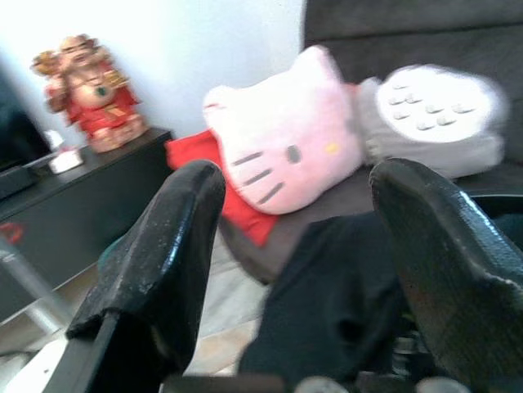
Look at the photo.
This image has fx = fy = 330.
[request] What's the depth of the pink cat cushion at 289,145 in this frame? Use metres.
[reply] It's roughly 0.746m from the lens.
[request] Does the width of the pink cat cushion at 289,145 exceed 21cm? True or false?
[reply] true
